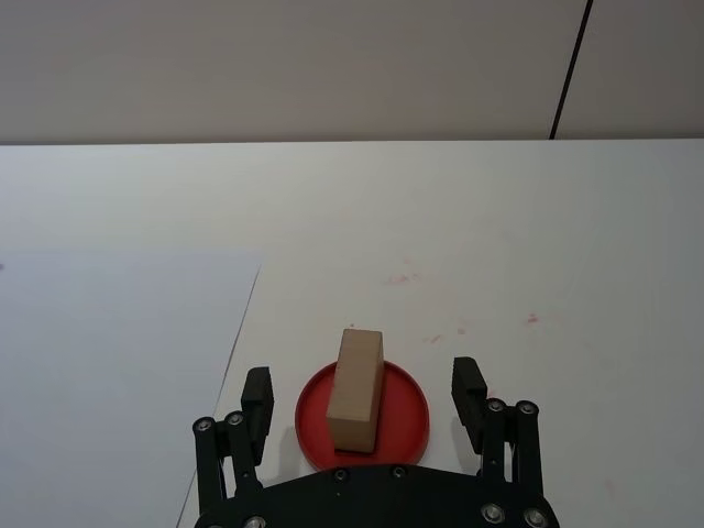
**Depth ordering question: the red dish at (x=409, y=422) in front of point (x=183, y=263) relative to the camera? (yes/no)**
Yes.

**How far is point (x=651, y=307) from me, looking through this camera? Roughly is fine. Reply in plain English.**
Somewhere near 10 inches.

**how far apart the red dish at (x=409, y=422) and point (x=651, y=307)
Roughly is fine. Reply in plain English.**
It's about 7 inches.

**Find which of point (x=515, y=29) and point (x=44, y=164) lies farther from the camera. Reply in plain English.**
Point (x=44, y=164) is the more distant one.

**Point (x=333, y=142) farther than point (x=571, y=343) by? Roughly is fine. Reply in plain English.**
Roughly 7 inches farther from the camera.

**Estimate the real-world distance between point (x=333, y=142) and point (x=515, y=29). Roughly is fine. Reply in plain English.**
~7 inches

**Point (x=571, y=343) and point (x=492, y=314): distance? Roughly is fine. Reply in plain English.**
Best guess: 2 inches.

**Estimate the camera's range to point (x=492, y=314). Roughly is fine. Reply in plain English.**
Its depth is about 10 inches.

